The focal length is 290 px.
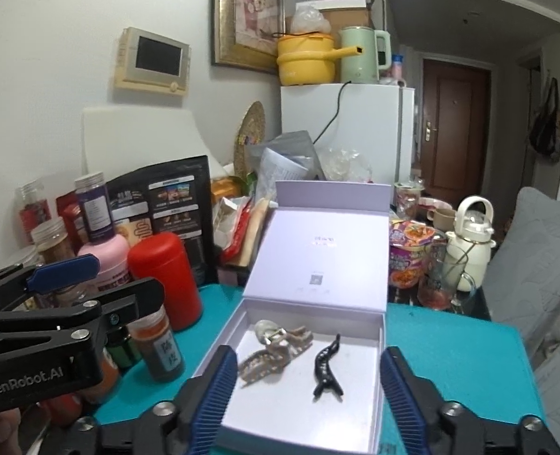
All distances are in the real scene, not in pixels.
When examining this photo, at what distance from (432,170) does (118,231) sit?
12.603 feet

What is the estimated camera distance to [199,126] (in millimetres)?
799

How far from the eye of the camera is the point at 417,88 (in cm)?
307.8

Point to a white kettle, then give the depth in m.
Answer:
(470,235), 0.468 m

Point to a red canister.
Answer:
(164, 278)

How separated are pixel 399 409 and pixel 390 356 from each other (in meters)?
0.023

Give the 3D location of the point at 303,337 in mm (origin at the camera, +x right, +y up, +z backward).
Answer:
(34, -160, -402)

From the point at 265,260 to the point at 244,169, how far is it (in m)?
0.376

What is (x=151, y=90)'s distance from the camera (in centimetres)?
58.9

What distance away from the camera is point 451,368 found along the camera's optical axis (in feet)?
1.069

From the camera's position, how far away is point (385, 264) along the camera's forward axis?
44.3cm

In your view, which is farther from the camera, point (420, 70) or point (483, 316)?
point (420, 70)

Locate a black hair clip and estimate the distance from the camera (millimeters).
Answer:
(327,369), 344 millimeters

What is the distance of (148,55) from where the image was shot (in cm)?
54.6

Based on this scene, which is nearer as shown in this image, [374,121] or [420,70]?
[374,121]

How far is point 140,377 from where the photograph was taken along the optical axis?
1.195 ft

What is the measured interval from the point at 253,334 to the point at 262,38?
3.360 ft

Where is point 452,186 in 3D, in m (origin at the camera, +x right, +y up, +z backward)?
(2.265, 0.636, -3.379)

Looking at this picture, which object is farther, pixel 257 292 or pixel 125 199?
pixel 125 199

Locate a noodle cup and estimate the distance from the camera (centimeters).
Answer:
(407,254), 50.7 centimeters

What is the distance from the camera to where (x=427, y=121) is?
326.1 centimetres
